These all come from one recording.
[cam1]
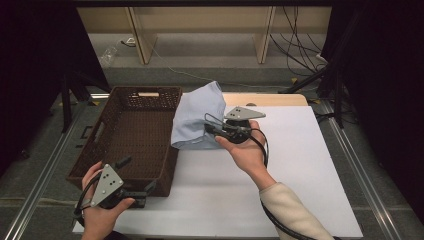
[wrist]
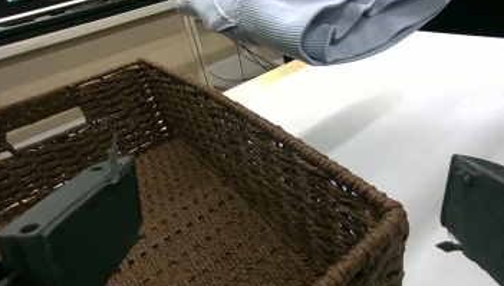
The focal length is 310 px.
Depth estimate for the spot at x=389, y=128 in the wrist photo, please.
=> The spot at x=389, y=128 in the wrist photo appears at a camera distance of 14.8 in.
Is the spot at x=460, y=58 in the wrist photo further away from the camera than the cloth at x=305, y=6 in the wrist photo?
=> Yep
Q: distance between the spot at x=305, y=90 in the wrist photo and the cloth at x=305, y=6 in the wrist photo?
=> A string stretched from the spot at x=305, y=90 in the wrist photo to the cloth at x=305, y=6 in the wrist photo would measure 13.3 in.
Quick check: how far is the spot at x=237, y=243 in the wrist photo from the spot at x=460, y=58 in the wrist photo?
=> The spot at x=237, y=243 in the wrist photo and the spot at x=460, y=58 in the wrist photo sit about 19.8 in from each other.
